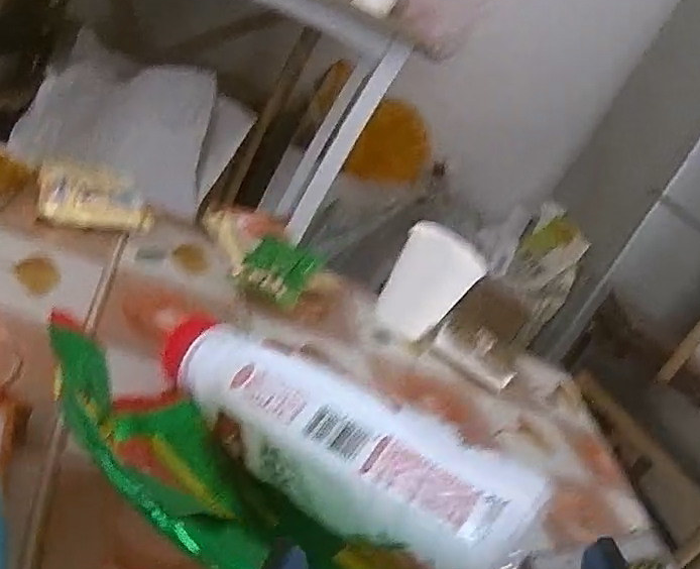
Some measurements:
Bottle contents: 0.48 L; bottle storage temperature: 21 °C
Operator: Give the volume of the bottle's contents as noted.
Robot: 0.48 L
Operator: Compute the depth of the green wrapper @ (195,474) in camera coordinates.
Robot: 25.6 centimetres
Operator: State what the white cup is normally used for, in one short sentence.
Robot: It is used for holding drinks.
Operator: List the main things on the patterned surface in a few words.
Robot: Bottle, cup, green and yellow wrappers
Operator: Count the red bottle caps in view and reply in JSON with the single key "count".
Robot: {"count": 1}
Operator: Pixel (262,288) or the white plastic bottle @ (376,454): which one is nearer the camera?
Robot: the white plastic bottle @ (376,454)
